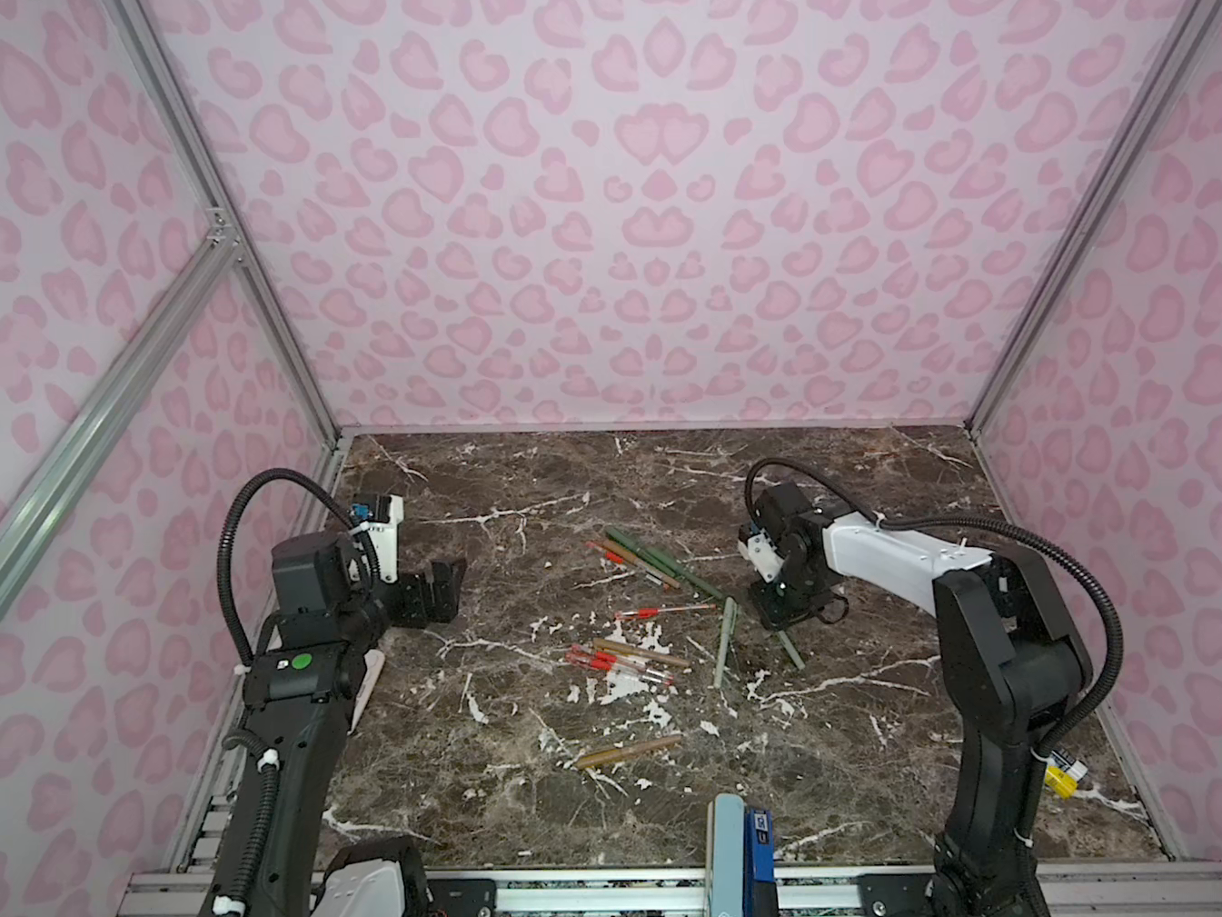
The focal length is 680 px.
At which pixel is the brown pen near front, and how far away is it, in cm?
(587, 761), 85.5 cm
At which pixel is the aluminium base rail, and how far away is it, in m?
(1106, 908), 0.764 m
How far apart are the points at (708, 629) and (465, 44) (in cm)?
81.0
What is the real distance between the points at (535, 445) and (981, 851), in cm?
86.0
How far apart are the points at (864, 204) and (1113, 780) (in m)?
0.816
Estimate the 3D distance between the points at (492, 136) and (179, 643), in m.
0.774
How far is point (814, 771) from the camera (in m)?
0.850
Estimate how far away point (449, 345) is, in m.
1.134
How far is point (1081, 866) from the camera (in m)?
0.785
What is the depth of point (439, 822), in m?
0.819
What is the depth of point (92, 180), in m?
0.732
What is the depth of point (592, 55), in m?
0.820
